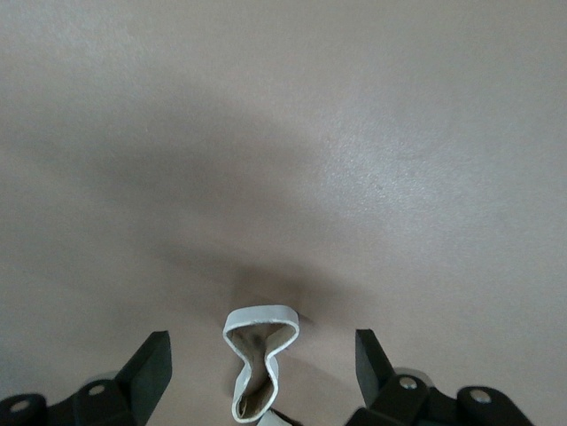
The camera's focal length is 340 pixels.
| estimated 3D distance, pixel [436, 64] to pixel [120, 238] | 172 millimetres |
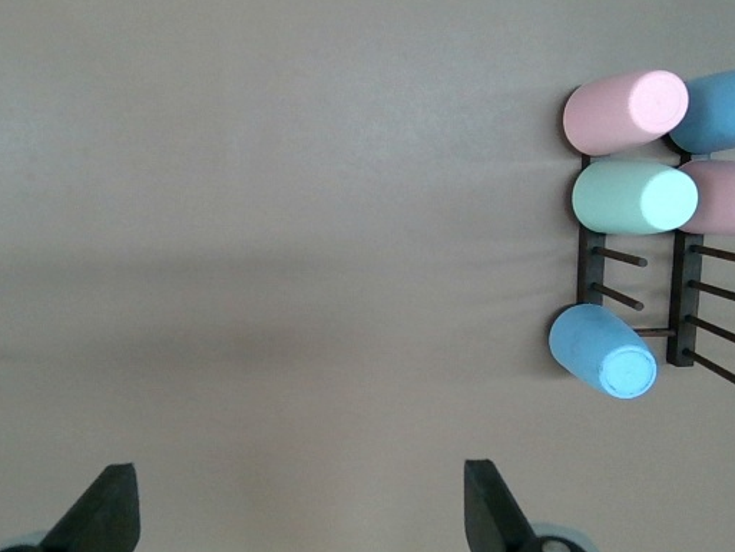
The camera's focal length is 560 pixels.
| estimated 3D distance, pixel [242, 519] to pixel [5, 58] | 579 millimetres |
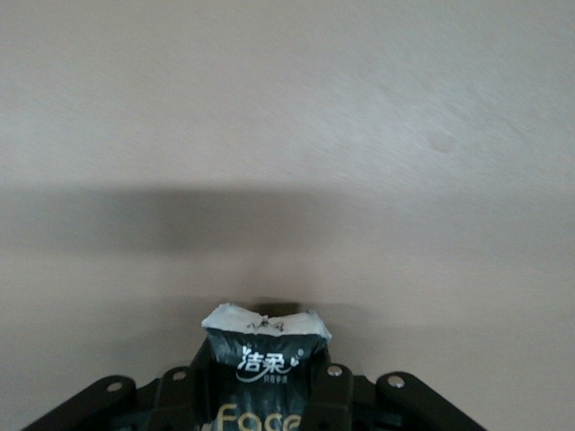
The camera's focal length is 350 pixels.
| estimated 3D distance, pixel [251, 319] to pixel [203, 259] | 37 millimetres |
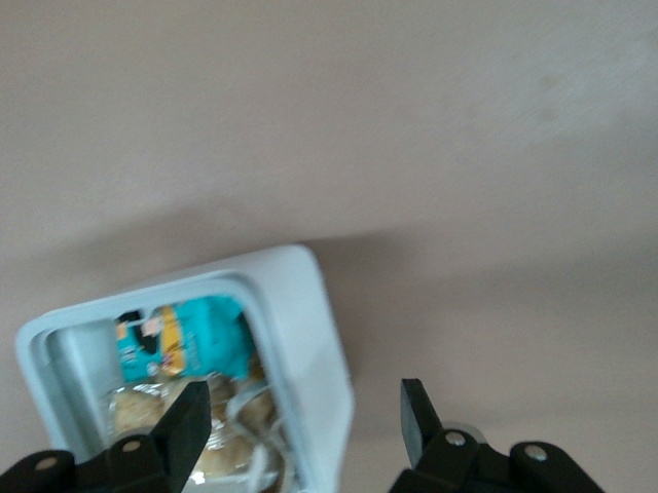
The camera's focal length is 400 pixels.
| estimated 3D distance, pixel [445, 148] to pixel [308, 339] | 149 millimetres |
